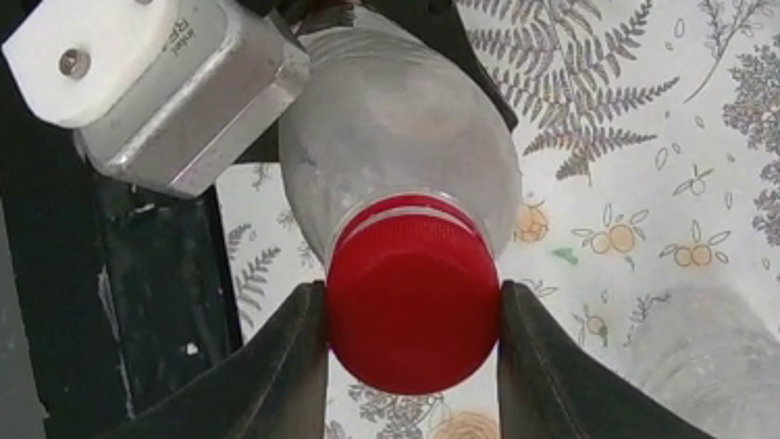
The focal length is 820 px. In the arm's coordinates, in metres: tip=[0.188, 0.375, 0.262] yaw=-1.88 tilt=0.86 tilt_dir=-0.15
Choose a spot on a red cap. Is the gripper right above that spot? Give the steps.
Red cap: at (412, 275)
Where the gripper would land: (417, 301)
Gap right in the image: about 0.001 m
Gap up in the image: about 0.006 m
Image right, in the arm's axes = (cos(yaw), sin(yaw)) = (cos(-1.88), sin(-1.88)) = (-0.304, -0.953)
Image up, in the arm's axes = (-sin(yaw), cos(yaw)) = (0.953, -0.304)
Move = gap right * image right + gap up * image up = 0.001 * (-0.304, -0.953) + 0.006 * (0.953, -0.304) = (0.005, -0.003) m
Goal = tip + move = (0.188, 0.375) + (0.005, -0.003) = (0.193, 0.372) m
Distance to move = sqrt(0.005^2 + (-0.003)^2) = 0.006 m
Lined up (within 0.02 m)? 0.006 < 0.02, so yes
